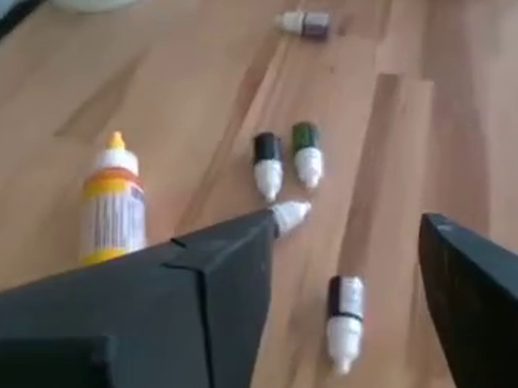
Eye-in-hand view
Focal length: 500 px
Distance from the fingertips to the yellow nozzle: 24.3 centimetres.
